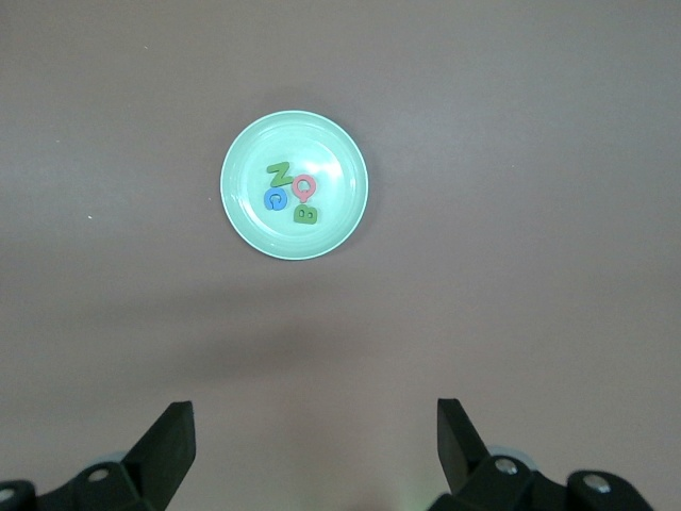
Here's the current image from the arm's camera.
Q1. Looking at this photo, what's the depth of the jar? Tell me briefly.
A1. The camera can't see the jar from here.

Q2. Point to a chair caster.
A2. I can't answer that: there isn't a chair caster in the photo.

Q3. Locate a blue letter with one point.
A3. (275, 199)

Q4. Where in the image do you see a mint plate, and how far from the camera (in centimeters)?
A4. (251, 225), 57.3 centimetres

Q5. Looking at this photo, what's the depth of the spot at (503, 261)? Tell me briefly.
A5. It's 59.0 centimetres away.

